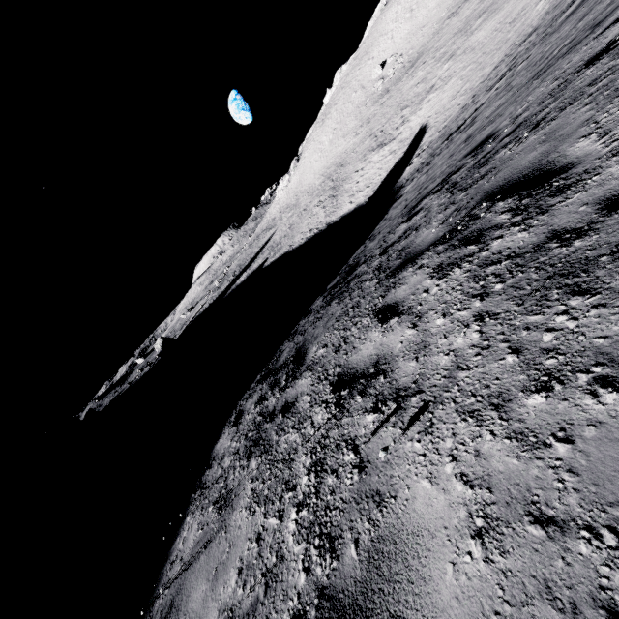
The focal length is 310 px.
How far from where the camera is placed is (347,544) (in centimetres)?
195

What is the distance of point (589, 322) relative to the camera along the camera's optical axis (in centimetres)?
167

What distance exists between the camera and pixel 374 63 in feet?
196

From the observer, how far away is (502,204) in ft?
10.9

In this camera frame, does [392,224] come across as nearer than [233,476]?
No

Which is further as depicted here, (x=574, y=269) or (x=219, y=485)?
(x=219, y=485)

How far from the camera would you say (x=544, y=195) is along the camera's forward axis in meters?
2.84

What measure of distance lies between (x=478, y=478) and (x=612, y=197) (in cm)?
216

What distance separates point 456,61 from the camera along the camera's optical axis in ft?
96.2

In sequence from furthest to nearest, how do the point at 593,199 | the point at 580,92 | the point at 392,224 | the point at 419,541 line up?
the point at 392,224
the point at 580,92
the point at 593,199
the point at 419,541

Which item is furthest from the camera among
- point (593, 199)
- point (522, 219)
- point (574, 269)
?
point (522, 219)

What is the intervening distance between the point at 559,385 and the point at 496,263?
4.71ft

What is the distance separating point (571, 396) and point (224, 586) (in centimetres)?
305

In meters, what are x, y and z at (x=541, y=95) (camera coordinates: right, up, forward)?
(3.98, 3.69, 5.32)

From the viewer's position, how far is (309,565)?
6.89 ft

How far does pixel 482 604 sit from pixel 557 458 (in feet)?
2.17

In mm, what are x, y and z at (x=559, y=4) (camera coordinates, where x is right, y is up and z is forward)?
(10855, 13249, 13438)

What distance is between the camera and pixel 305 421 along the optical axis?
3695 millimetres

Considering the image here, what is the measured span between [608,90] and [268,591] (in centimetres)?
555

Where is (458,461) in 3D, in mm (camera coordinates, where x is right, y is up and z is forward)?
(826, -842, 1711)

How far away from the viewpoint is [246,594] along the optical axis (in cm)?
240

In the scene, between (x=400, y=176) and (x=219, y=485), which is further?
(x=400, y=176)

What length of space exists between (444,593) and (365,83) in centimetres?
7507
